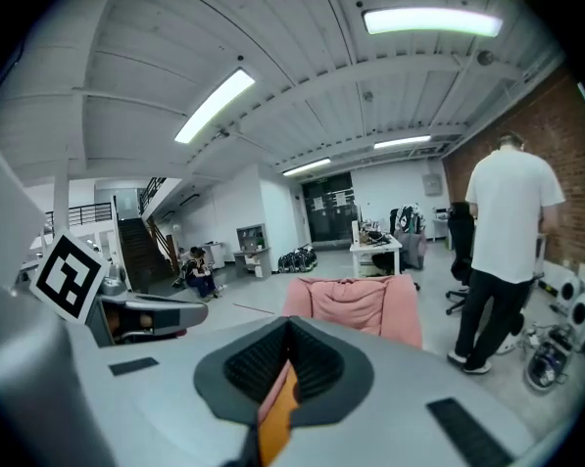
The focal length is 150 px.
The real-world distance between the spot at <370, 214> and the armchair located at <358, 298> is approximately 443cm.
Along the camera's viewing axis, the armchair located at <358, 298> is 62cm out.
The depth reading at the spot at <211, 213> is 425cm.
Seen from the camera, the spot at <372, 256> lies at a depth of 205cm.
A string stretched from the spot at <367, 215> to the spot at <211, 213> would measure 493cm.
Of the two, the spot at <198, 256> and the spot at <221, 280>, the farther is the spot at <221, 280>.
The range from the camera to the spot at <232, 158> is 293cm.
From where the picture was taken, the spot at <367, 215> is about 443cm away.
